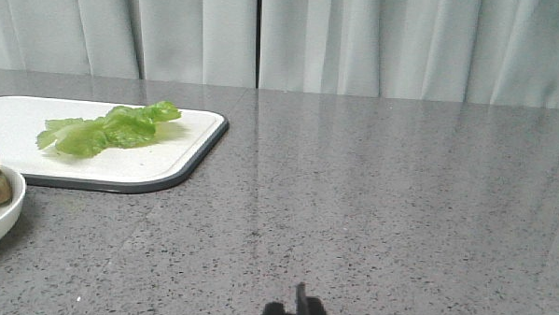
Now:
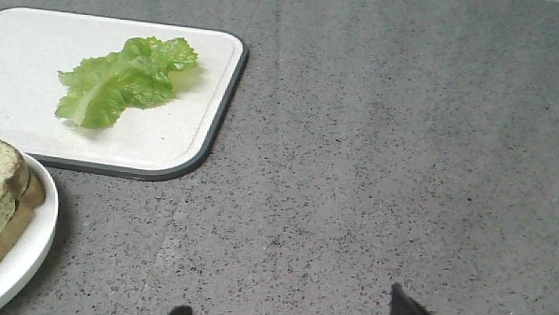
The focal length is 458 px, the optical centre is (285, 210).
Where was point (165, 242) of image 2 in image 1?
[135, 233]
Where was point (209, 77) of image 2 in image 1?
[191, 133]
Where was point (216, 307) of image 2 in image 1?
[187, 279]
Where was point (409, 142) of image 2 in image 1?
[384, 174]
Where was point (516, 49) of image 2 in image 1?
[471, 126]
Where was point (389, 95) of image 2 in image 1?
[361, 148]
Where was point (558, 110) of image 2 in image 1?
[519, 158]
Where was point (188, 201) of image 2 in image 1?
[163, 206]
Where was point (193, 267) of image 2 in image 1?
[164, 250]
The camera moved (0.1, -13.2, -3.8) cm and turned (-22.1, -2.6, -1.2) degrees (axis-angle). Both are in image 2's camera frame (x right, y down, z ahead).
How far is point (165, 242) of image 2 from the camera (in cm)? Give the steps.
In image 1: (135, 233)
Lens distortion: small
Without the rotation = (135, 233) rotated by (22.1, 2.6, 1.2) degrees = (151, 48)
Shift in y = 48 − 242 = -194 px
Pixels from centre = 48 − 210 = -162 px
Depth = (focal length × move down − pixels from centre × move ahead) / shift = (458 × (-13.2) − (-162) × (-3.8)) / (-194) = (-6045.6 − 615.6) / (-194) = -6661.2 / (-194) = 34.3 cm
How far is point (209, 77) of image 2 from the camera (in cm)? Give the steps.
In image 1: (191, 133)
Lens distortion: small
Without the rotation = (191, 133) rotated by (22.1, 2.6, 1.2) degrees = (204, -73)
Shift in y = -73 − 77 = -150 px
Pixels from centre = -73 − 210 = -283 px
Depth = (focal length × move down − pixels from centre × move ahead) / shift = (458 × (-13.2) − (-283) × (-3.8)) / (-150) = (-6045.6 − 1075.4) / (-150) = -7121 / (-150) = 47.5 cm
